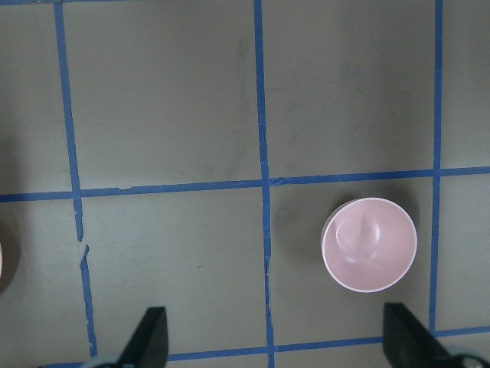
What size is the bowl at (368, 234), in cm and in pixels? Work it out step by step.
True span ≈ 11.5 cm
Edge pixels: (321, 245), (416, 245)
Span in pixels = 416 − 321 = 95 px
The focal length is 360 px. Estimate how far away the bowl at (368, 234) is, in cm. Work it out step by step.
Distance = focal length × true span / span in pixels = 360 × 11.5 / 95 = 43.6 cm
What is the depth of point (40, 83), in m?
0.43
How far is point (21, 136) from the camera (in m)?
0.44
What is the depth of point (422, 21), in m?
0.45
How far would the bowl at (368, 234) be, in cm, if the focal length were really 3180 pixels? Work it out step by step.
Distance = focal length × true span / span in pixels = 3180 × 11.5 / 95 = 384.9 cm
